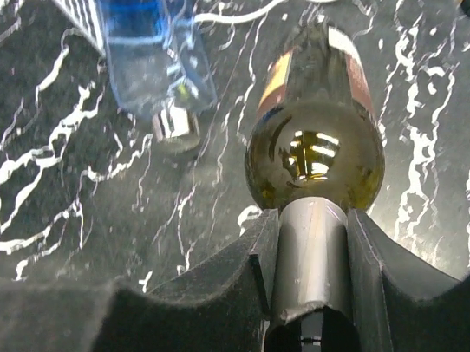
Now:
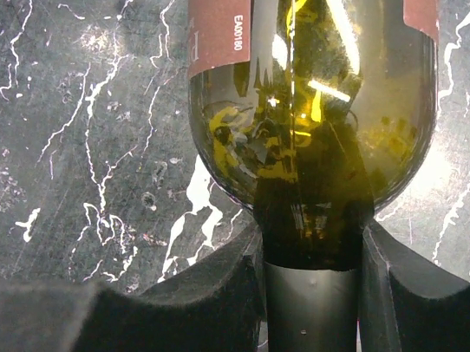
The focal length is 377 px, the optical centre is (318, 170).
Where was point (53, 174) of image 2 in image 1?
[159, 252]
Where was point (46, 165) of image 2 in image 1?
[156, 246]
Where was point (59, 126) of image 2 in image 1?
[163, 223]
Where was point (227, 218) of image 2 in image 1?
hidden
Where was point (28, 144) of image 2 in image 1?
[146, 235]
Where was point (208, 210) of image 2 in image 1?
hidden
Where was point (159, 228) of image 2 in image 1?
hidden
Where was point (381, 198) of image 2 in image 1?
moved
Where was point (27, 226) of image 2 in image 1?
[144, 283]
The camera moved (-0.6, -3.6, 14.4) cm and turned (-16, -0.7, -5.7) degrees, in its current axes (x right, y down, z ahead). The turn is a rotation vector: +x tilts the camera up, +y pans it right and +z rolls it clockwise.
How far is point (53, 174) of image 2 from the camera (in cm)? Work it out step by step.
Match in image 1: (159, 252)
Lens distortion: small
With the camera's turn undone = (159, 252) rotated by (16, 0.7, 5.7) degrees = (165, 130)
Shift in x = 165 - 53 = 112 px
Pixels from centre = 165 - 318 = -153 px
Depth = (focal length * move right - pixels from centre * move ahead) / shift = (377 * (-0.6) - (-153) * 14.4) / 112 = (-226.2 - (-2203.2)) / 112 = 1977 / 112 = 17.7 cm
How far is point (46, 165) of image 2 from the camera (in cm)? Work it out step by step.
Match in image 1: (156, 246)
Lens distortion: small
With the camera's turn undone = (156, 246) rotated by (16, 0.7, 5.7) degrees = (162, 124)
Shift in x = 162 - 46 = 116 px
Pixels from centre = 162 - 318 = -156 px
Depth = (focal length * move right - pixels from centre * move ahead) / shift = (377 * (-0.6) - (-156) * 14.4) / 116 = (-226.2 - (-2246.4)) / 116 = 2020.2 / 116 = 17.4 cm
